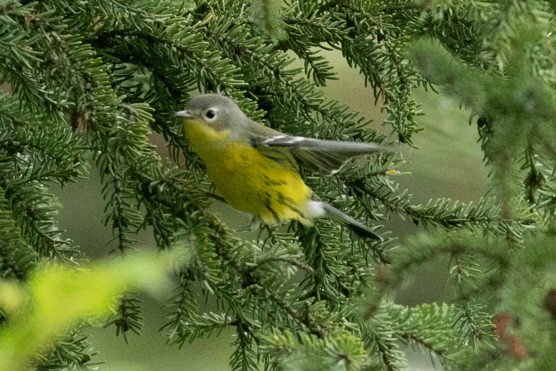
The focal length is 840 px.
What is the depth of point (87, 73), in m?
0.307
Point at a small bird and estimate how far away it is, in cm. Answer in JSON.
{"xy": [266, 164], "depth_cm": 41.1}
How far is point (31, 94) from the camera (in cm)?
32.3
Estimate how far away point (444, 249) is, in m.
0.280
